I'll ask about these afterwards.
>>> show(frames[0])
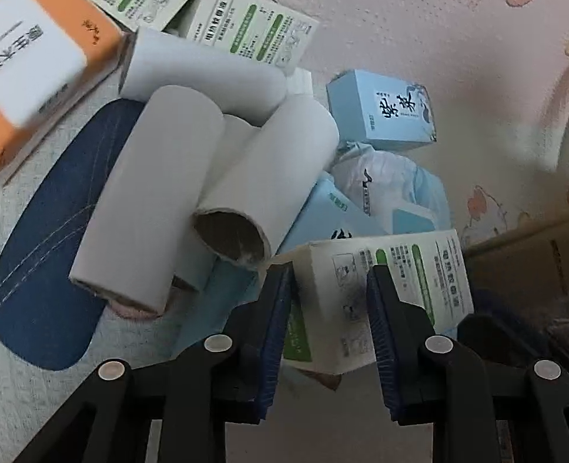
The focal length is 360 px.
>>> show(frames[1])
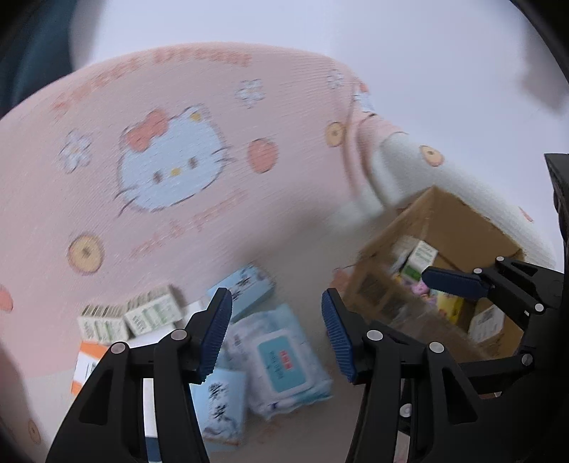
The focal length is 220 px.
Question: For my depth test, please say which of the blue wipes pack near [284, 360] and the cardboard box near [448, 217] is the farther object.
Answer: the cardboard box

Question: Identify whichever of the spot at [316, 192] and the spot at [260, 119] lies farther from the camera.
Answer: the spot at [316, 192]

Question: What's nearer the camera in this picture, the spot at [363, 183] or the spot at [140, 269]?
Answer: the spot at [140, 269]

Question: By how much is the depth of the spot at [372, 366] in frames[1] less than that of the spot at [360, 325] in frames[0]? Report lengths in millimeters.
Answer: 62 millimeters

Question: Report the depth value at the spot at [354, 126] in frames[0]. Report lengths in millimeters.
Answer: 287 millimeters

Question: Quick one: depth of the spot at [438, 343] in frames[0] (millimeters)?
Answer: 79 millimeters

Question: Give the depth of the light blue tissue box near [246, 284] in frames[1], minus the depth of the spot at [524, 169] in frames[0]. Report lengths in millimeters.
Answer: -133 millimeters

